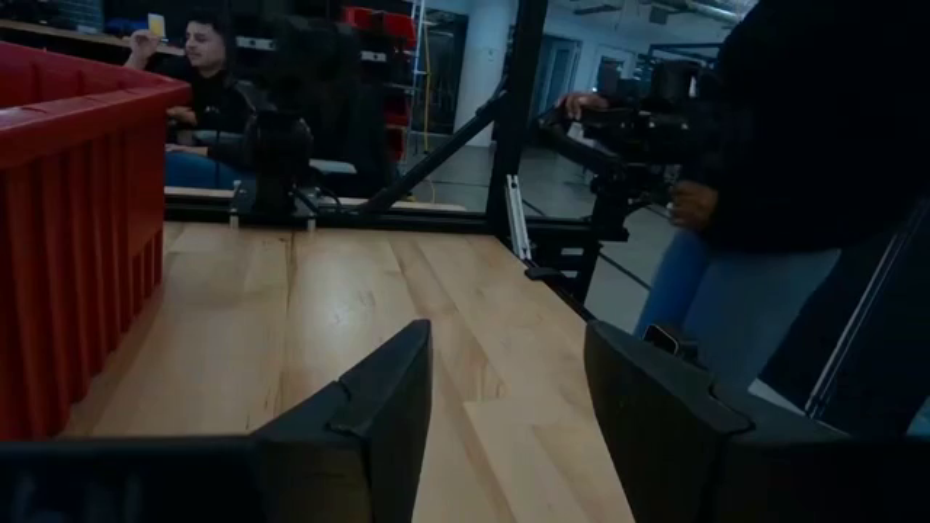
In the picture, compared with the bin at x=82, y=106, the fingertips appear lower.
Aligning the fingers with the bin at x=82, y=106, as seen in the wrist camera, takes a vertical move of 5 cm up.
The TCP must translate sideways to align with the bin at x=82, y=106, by 21 cm left.
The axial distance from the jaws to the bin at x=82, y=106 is 16 cm.
